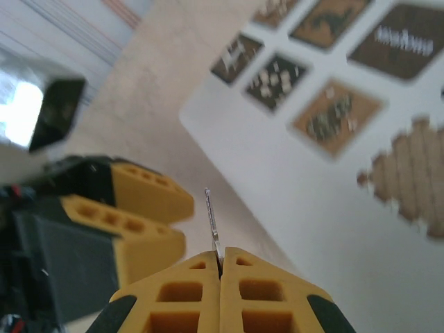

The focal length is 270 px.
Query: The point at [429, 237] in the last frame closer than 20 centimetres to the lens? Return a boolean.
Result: true
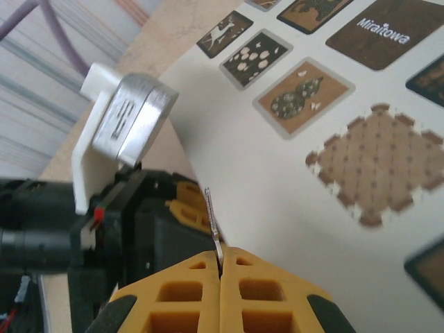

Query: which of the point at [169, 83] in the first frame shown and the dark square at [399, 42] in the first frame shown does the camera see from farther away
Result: the point at [169, 83] in the first frame shown
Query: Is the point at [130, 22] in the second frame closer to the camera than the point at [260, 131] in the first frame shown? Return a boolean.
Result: false
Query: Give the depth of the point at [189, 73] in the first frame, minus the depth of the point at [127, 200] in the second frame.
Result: 26.1 centimetres
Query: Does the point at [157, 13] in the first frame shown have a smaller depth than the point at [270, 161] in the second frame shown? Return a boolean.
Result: false
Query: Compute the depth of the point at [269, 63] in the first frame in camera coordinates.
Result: roughly 17.6 centimetres
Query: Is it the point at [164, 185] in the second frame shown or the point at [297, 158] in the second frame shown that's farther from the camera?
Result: the point at [164, 185] in the second frame shown
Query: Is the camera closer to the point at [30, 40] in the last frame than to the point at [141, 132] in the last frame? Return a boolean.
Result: false
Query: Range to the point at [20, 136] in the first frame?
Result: roughly 12.3 centimetres
